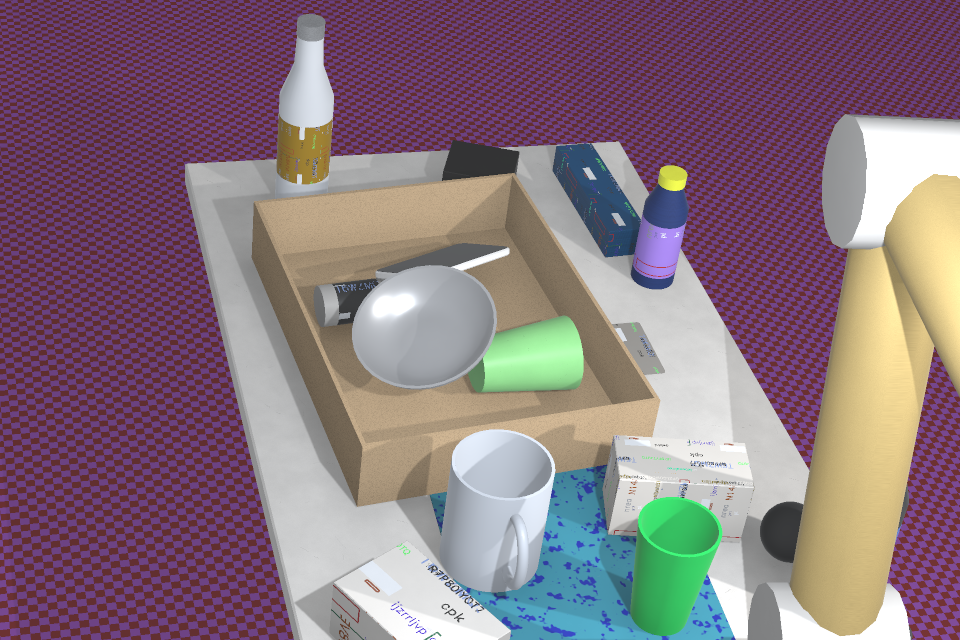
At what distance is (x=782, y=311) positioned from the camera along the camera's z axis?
3.04 meters

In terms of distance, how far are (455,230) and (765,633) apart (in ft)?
2.44

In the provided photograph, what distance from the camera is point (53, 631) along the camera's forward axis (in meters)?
2.31

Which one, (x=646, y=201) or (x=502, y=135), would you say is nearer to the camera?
(x=646, y=201)

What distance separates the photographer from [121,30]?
3533 millimetres

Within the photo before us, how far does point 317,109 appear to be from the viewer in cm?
196.4

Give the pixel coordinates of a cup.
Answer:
(532, 359)

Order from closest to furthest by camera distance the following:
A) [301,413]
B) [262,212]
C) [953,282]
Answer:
1. [953,282]
2. [301,413]
3. [262,212]

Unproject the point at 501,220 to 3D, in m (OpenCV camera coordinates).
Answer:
(0.025, -0.114, 2.049)

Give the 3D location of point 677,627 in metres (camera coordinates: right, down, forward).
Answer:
(0.175, 0.272, 1.588)

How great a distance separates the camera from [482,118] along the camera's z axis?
11.220 ft

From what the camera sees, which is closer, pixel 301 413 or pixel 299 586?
pixel 299 586

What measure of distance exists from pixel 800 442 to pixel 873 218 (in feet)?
5.14

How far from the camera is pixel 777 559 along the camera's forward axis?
1.67m

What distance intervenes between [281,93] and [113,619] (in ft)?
2.56

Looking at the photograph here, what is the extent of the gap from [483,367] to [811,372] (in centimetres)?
125.9

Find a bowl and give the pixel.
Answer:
(424, 327)

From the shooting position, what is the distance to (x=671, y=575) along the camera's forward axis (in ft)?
5.03

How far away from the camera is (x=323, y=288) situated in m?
1.86
